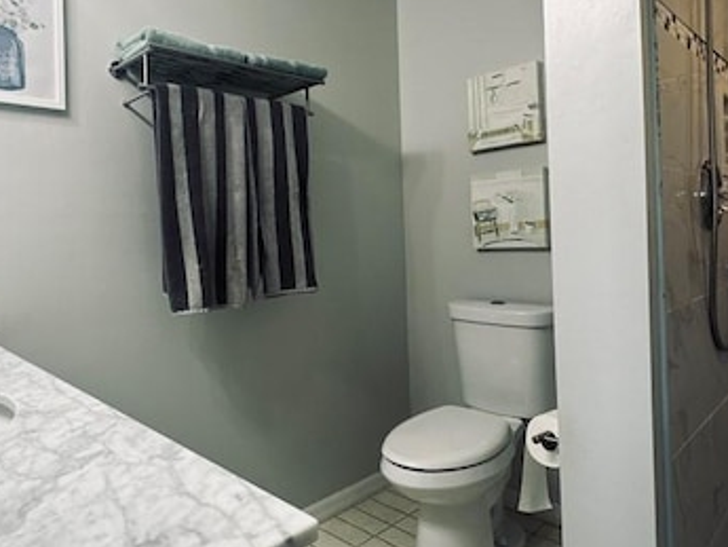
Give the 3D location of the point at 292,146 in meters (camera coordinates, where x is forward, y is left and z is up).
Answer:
(1.75, 0.25, 0.44)

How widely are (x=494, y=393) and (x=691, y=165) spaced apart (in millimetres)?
972

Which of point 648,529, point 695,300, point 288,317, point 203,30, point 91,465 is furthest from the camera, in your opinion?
point 288,317

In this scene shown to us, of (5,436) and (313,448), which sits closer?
(5,436)

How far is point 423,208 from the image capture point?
2.33 meters

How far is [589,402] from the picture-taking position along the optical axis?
1144 millimetres

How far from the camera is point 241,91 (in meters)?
1.73

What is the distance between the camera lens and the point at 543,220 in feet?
6.50

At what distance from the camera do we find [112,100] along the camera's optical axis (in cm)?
145

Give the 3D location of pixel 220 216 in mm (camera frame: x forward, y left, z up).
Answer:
(1582, 452, 182)

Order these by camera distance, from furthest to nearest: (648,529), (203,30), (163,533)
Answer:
(203,30), (648,529), (163,533)

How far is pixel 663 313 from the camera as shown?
110 centimetres

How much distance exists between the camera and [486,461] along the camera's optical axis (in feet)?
5.35

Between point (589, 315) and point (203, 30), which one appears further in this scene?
point (203, 30)

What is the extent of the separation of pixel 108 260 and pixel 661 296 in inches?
53.8

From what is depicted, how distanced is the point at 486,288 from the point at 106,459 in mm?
1756

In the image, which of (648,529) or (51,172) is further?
(51,172)

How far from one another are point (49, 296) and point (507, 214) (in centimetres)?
159

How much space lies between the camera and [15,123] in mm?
1268

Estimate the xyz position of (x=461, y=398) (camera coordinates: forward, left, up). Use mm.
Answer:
(2256, -372, -489)

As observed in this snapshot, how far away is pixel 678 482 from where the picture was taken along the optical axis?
122 centimetres

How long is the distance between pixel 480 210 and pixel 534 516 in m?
1.15

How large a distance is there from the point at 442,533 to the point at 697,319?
0.94 meters
